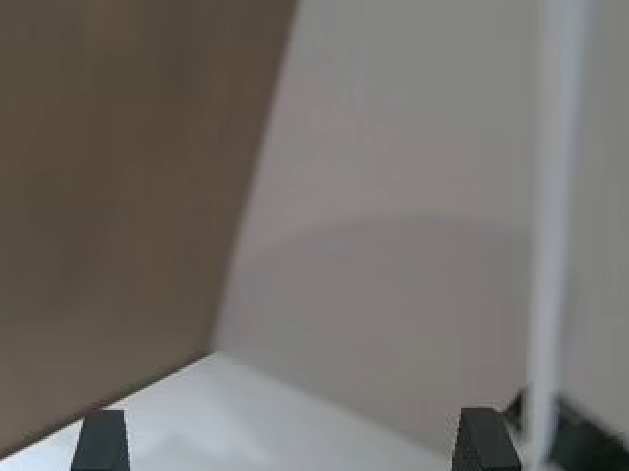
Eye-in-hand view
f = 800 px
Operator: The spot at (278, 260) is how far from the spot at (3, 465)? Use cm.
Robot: Somewhere around 36.7 cm.
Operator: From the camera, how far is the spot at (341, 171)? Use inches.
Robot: 32.0 in, roughly.
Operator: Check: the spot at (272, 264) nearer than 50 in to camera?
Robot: yes
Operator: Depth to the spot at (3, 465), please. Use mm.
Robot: Close to 577 mm.
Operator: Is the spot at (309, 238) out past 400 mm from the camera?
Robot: yes
